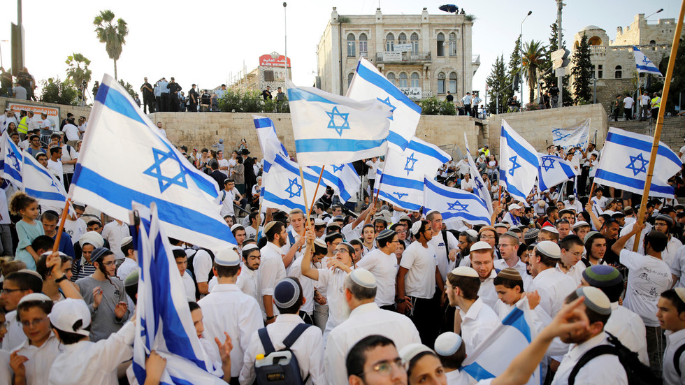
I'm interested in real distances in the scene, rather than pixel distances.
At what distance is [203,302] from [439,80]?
145 ft

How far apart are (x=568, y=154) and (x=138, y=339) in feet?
53.3

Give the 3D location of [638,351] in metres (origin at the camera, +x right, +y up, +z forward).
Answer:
(2.13, -1.14, 3.45)

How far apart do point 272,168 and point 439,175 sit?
487 inches

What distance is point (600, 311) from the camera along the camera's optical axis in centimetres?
269

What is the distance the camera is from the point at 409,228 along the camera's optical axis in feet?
24.6

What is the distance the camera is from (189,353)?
2.87m

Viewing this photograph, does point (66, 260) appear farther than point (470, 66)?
No

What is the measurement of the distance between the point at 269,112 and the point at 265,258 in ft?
67.4

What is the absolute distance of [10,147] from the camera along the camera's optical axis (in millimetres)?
7391

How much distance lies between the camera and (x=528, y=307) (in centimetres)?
281

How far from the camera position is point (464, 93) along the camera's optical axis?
4441 cm

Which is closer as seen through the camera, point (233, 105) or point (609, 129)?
point (609, 129)

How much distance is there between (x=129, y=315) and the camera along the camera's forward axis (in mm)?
4293

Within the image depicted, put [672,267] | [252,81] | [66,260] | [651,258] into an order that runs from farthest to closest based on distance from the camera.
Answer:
[252,81] → [672,267] → [651,258] → [66,260]

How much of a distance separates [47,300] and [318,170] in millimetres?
5938

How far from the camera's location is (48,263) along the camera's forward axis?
322 centimetres

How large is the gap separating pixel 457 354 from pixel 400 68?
44071 mm

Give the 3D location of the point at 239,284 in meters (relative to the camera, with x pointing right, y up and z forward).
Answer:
(-1.06, -0.95, 4.94)

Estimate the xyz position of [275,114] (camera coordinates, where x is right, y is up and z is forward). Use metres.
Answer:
(-3.45, 3.97, 24.53)

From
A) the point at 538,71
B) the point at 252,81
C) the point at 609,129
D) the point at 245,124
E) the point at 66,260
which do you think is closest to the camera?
the point at 66,260

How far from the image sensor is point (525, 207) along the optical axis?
10.3 meters

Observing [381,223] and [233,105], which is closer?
[381,223]
